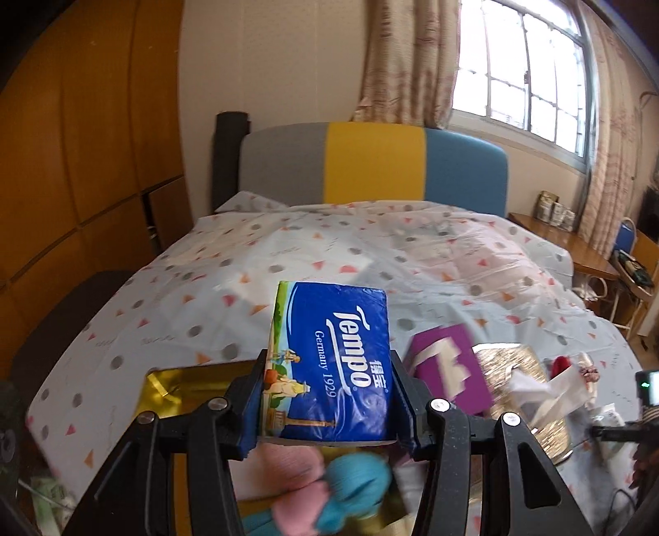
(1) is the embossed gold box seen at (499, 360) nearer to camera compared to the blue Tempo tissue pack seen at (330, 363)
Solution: Nope.
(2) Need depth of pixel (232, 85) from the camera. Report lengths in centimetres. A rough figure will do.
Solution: About 92 cm.
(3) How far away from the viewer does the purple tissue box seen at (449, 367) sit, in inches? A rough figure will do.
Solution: About 8 in.
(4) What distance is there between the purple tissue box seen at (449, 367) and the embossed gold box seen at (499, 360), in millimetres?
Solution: About 94 mm.
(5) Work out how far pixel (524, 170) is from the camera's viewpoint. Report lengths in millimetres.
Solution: About 939 mm.
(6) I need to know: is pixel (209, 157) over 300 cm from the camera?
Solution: Nope.
